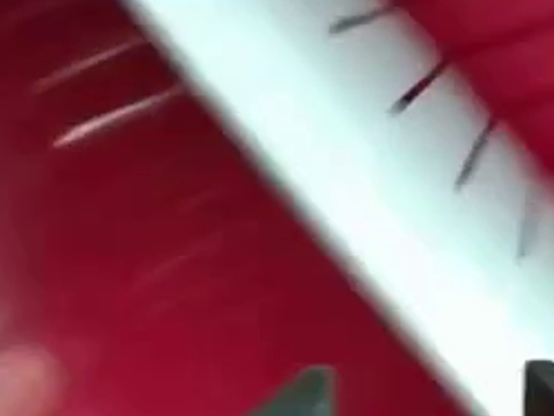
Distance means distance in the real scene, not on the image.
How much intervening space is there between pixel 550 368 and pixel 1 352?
210mm

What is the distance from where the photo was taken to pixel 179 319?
0.978 feet

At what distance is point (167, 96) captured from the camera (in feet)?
1.005

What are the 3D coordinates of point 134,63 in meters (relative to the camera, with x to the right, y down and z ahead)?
(-0.055, -0.056, 0.299)

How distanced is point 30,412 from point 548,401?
21.5 cm

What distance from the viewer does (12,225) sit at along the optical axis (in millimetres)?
265

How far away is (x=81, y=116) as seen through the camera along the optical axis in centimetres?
28.4

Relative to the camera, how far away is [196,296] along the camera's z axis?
304mm

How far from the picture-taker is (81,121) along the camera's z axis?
284mm

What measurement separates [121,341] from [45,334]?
0.093ft

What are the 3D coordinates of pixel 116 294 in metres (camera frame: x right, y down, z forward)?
(-0.060, 0.034, 0.284)

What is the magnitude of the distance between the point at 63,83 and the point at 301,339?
14.7 centimetres

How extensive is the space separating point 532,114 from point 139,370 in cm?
20.4

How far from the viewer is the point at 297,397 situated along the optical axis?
0.290 feet

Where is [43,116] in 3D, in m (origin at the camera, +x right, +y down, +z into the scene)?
(-0.083, -0.032, 0.276)

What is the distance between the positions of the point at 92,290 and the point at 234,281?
0.062 metres

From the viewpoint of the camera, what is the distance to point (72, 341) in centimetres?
27.2

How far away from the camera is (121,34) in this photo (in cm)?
29.8
